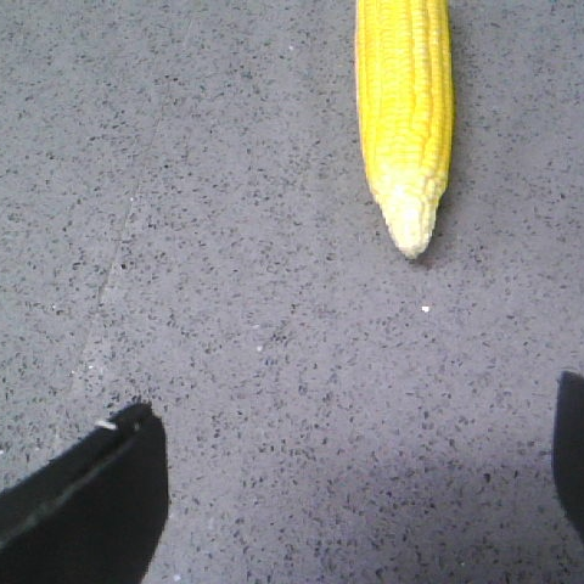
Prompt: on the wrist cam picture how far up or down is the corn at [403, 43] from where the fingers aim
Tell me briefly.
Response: Jog 7.5 centimetres up.

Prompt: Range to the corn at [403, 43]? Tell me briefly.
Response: Close to 29.2 centimetres.

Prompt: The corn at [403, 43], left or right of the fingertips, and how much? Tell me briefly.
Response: About 2.0 centimetres right, I think.

